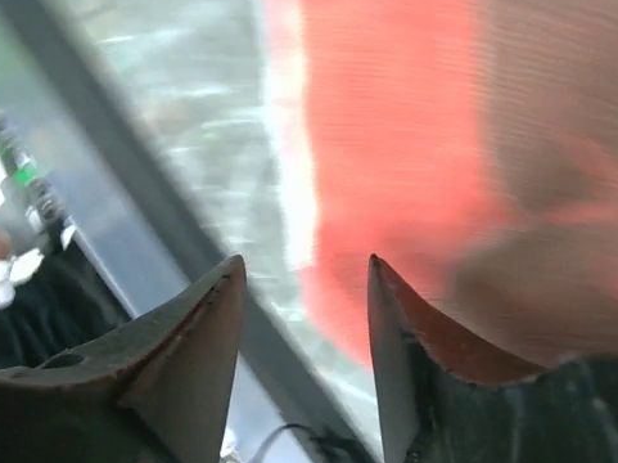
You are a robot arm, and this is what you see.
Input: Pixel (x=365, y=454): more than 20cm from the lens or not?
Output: Yes.
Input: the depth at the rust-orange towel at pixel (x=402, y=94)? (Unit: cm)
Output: 13.8cm.
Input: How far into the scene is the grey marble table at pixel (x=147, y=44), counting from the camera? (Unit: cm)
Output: 25.6cm.
